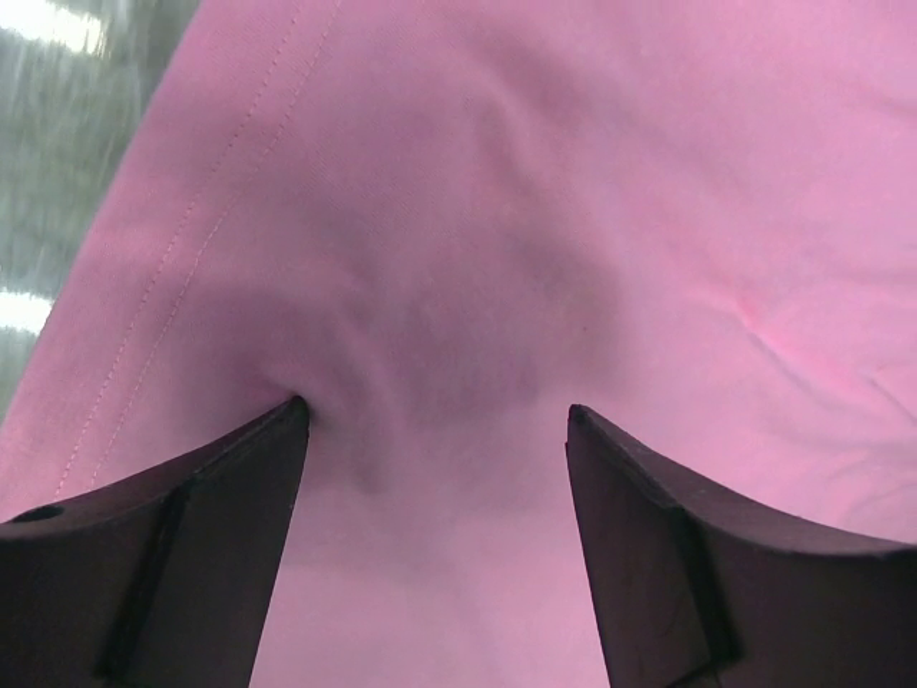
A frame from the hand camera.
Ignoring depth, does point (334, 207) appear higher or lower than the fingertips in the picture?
Point (334, 207) is higher in the picture.

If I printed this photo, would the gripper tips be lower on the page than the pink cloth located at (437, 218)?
Yes.

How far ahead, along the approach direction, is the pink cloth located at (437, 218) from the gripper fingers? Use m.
Close to 0.038 meters.

